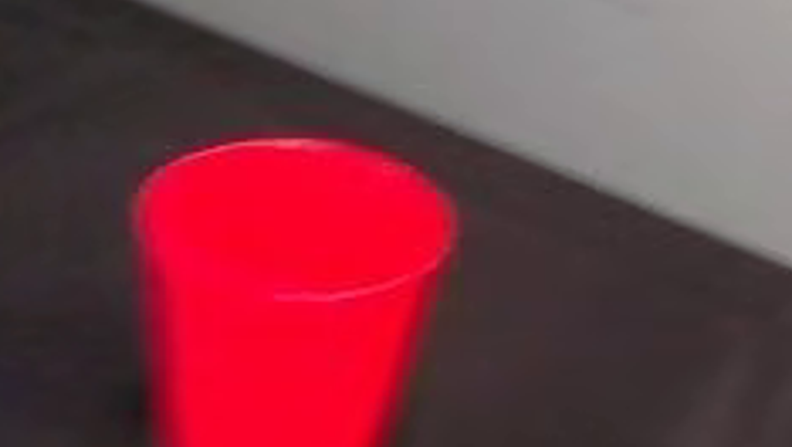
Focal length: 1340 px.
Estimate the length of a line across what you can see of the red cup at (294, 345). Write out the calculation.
True span ≈ 5.9 cm
Endpoints: (151, 362), (420, 332)
Span in pixels = √((420 − 151)² + (362 − 332)²) = 271 px
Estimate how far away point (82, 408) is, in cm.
34.2
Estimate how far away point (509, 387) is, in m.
0.385
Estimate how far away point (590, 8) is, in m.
0.801
